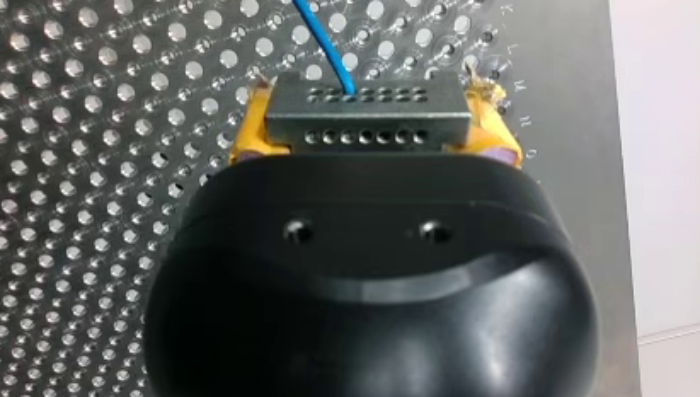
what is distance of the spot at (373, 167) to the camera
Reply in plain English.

From the lens, the spot at (373, 167) is about 4.2 in away.

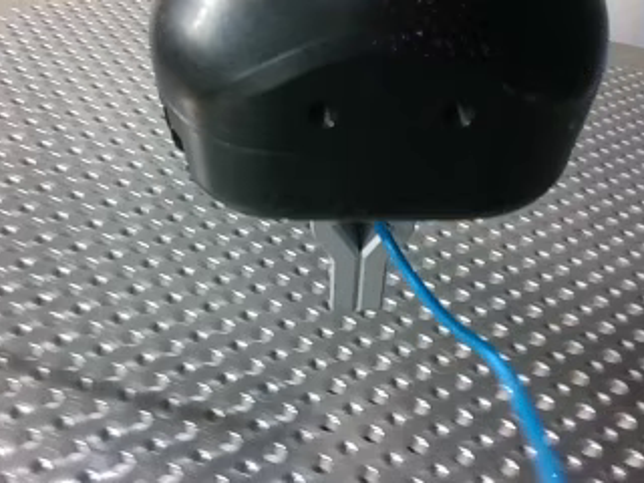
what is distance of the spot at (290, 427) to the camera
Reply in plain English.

From the lens, the spot at (290, 427) is about 10.7 in away.

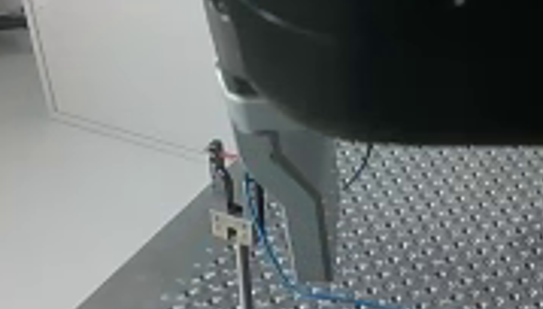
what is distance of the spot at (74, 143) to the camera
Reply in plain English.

From the lens, the spot at (74, 143) is about 85.4 in away.

